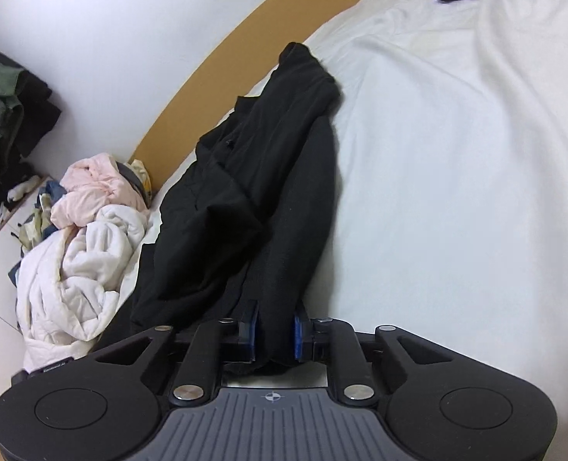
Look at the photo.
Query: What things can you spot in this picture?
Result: Black fabric, a white sheet-like covering, a pile of cloths, a robot gripper, a wall
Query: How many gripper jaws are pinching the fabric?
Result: Two gripper jaws are pinching the fabric.
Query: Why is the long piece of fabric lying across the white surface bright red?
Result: It isn't red; the long piece of fabric on the white surface is black.
Query: How much distance lies between the surface at (x=74, y=354) and the garment at pixel (x=255, y=193), point to point, in cm?
Result: The distance of the surface at (x=74, y=354) from the garment at pixel (x=255, y=193) is about 63.9 centimeters.
